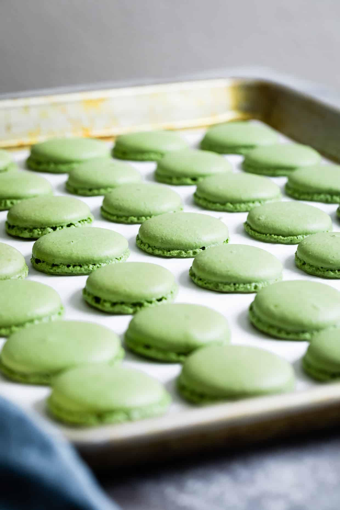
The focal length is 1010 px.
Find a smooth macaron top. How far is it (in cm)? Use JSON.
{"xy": [234, 373], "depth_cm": 38.5}
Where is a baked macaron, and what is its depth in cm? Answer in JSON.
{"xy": [105, 396], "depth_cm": 36.7}
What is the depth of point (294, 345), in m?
0.433
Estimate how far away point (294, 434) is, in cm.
35.4
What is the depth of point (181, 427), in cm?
33.6
